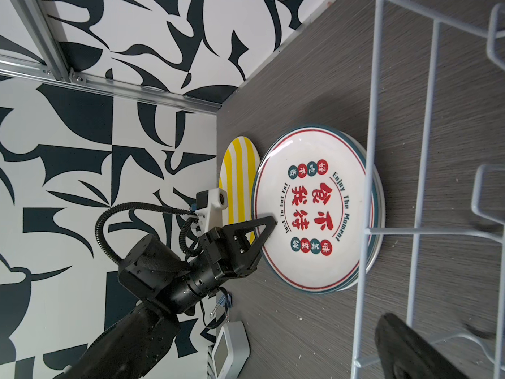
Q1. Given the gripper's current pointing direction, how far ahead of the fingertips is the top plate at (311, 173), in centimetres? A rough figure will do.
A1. about 24 centimetres

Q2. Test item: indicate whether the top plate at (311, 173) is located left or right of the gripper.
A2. right

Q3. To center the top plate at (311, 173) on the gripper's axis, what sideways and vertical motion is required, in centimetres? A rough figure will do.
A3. 5 centimetres to the right; 4 centimetres down

